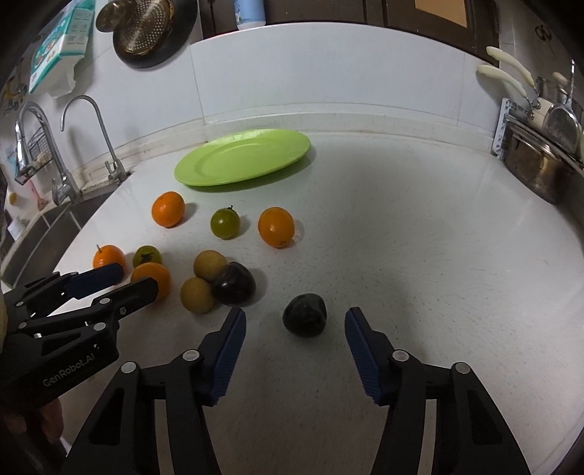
What's the dark purple fruit at x=305, y=314's width?
~1.0 in
What is the Euclidean distance between the dark purple fruit at x=305, y=314 and the green plate at x=242, y=155?
~12.0 in
Give the depth of the dark purple fruit at x=305, y=314 relative to the camera.
~4.9 in
